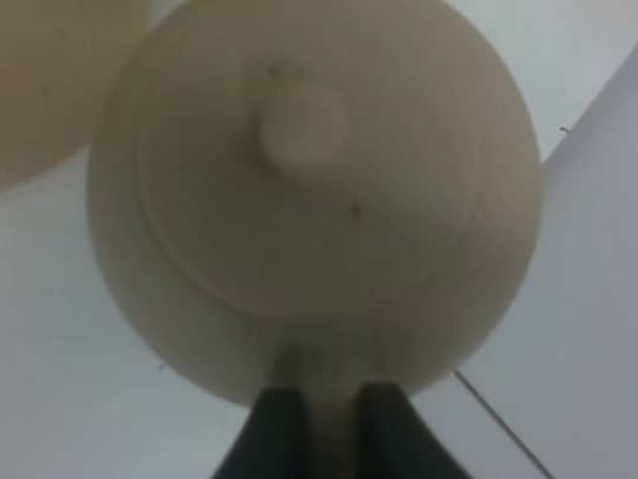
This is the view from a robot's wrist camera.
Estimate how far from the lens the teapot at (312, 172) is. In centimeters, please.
17.0
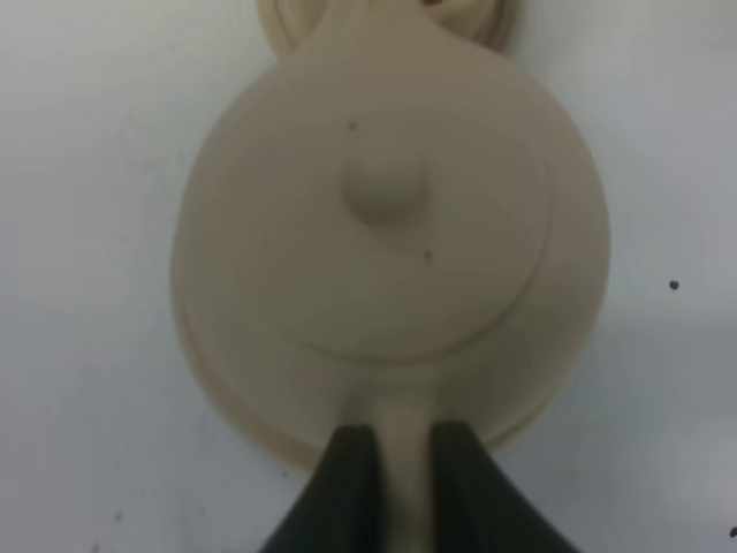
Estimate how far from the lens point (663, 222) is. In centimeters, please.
20.2
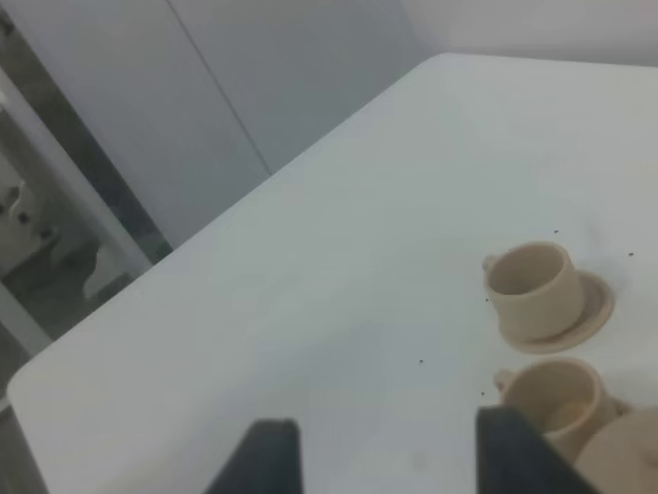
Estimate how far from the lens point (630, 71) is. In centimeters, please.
76.0
